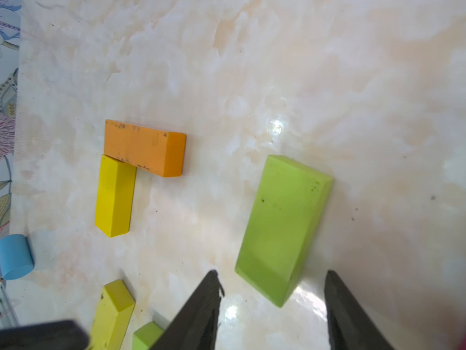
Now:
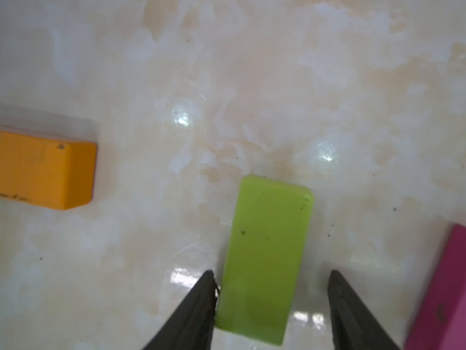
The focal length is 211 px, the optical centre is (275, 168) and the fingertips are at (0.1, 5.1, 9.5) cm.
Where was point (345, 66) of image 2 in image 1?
[372, 45]
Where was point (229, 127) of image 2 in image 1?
[267, 116]
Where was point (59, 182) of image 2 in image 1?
[163, 158]
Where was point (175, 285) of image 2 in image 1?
[226, 242]
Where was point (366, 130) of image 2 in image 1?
[395, 108]
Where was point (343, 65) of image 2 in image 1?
[369, 44]
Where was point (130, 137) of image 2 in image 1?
[204, 129]
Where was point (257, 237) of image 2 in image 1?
[273, 207]
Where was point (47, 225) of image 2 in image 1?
[160, 189]
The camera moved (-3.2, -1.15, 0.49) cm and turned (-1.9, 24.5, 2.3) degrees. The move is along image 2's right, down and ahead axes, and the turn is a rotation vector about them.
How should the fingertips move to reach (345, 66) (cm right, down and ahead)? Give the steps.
Same point in image 1: (372, 45)
Lens distortion: small
Without the rotation = (372, 45) rotated by (1.9, -24.5, -2.3) degrees = (272, 45)
Disparity in x = 272 - 345 = -73 px
Pixels from centre = 272 - 275 = -3 px
Depth = (focal length * move right - pixels from centre * move ahead) / disparity = (211 * (-3.2) - (-3) * 0.49) / (-73) = (-675.2 - (-1.47)) / (-73) = -673.73 / (-73) = 9.2 cm
Right of the camera: about 3.1 cm
Down from the camera: about -4.1 cm
From the fingertips = (right, down, depth) - fingertips = (3.1, -4.1, 9.2) - (0.1, 5.1, 9.5) = (3.0, -9.2, -0.3) cm
Is that point where the fingertips would close? no
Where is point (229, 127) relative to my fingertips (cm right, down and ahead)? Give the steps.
Same point in image 1: (267, 116)
Lens distortion: small
Without the rotation = (267, 116) rotated by (1.9, -24.5, -2.3) degrees = (166, 104)
Disparity in x = 166 - 229 = -63 px
Pixels from centre = 166 - 275 = -109 px
Depth = (focal length * move right - pixels from centre * move ahead) / disparity = (211 * (-3.2) - (-109) * 0.49) / (-63) = (-675.2 - (-53.41)) / (-63) = -621.79 / (-63) = 9.9 cm
Right of the camera = (x - centre x) * depth / focal length = (229 - 275) * 9.9 / 211 = -2.2 cm
Down from the camera = (y - centre y) * depth / focal length = (127 - 168) * 9.9 / 211 = -1.9 cm
From the fingertips = (right, down, depth) - fingertips = (-2.2, -1.9, 9.9) - (0.1, 5.1, 9.5) = (-2.3, -7.0, 0.4) cm
Is that point where the fingertips would close? no
